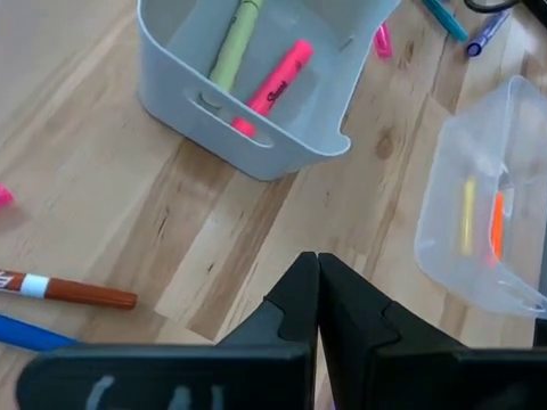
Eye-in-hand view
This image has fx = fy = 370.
What's the distance to point (32, 281) from the camera position (m)? Format: JSON Answer: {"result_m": 0.197}
depth of point (258, 111) relative to point (153, 85), how much more
Measure in m. Format: JSON Answer: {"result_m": 0.052}
depth of point (59, 314)
Measure in m. Format: JSON Answer: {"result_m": 0.207}
Find the distance between point (119, 198) and the camera. Measure in m. Format: JSON Answer: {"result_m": 0.235}
Is point (120, 72) in excess of 0.1 m from the lens? Format: JSON Answer: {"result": true}
camera to point (143, 243) distance pls
Measure in m. Format: JSON Answer: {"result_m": 0.234}
Estimate the distance that separates point (59, 314) and point (119, 198). Measure in m. Format: JSON Answer: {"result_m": 0.074}
